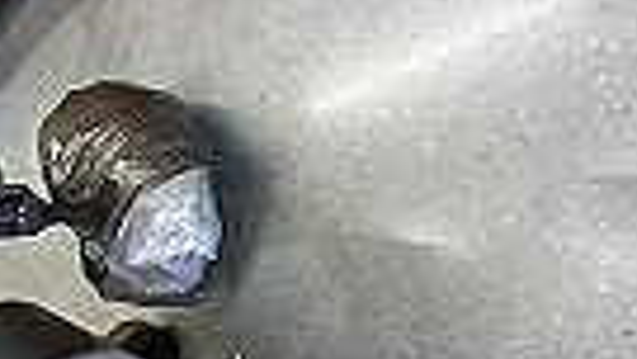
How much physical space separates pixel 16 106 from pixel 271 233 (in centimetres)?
97.8

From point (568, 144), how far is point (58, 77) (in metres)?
1.076

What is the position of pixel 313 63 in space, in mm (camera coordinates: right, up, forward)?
(-7, 159, 584)

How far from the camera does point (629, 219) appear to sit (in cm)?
38.6

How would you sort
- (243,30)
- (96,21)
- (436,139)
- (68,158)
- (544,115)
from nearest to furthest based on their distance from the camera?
1. (544,115)
2. (436,139)
3. (68,158)
4. (243,30)
5. (96,21)

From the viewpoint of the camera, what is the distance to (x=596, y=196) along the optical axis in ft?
1.312

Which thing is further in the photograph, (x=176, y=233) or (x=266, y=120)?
(x=266, y=120)

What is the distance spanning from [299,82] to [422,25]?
0.183 metres

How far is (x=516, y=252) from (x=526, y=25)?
232 millimetres

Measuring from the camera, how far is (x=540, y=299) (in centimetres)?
42.7

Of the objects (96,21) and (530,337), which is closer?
(530,337)

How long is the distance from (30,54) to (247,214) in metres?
0.878

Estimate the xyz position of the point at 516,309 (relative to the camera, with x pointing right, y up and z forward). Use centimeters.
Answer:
(20.4, -13.4, 44.0)

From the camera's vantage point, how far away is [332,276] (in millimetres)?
569

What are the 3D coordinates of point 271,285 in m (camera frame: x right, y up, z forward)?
(-0.070, -0.157, 0.629)

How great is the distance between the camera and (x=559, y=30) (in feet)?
1.372

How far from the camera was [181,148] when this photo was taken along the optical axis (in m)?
0.558

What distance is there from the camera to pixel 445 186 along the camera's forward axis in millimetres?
483

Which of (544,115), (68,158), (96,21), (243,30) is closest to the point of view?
(544,115)

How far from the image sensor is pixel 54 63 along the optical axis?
40.58 inches

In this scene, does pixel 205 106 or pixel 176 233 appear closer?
pixel 176 233

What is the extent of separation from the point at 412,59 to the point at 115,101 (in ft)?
1.283

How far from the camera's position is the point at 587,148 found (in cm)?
40.4
